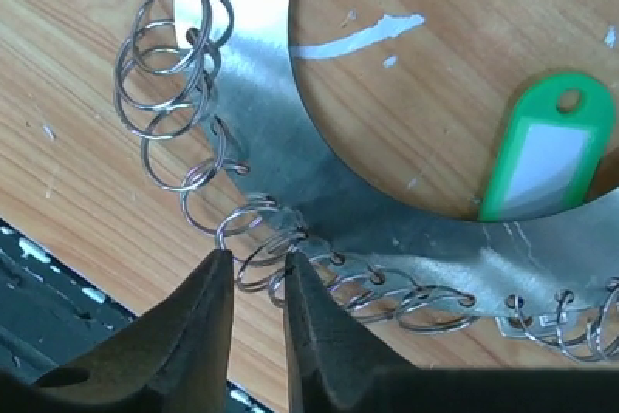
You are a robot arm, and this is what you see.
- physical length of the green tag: 3.5 cm
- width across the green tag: 2.2 cm
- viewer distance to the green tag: 13.5 cm
